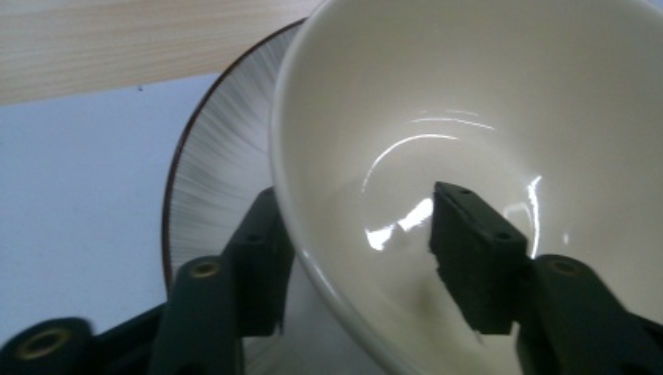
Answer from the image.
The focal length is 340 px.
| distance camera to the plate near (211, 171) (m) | 0.117 |
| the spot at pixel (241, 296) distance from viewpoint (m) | 0.071 |
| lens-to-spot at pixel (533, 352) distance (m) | 0.067 |
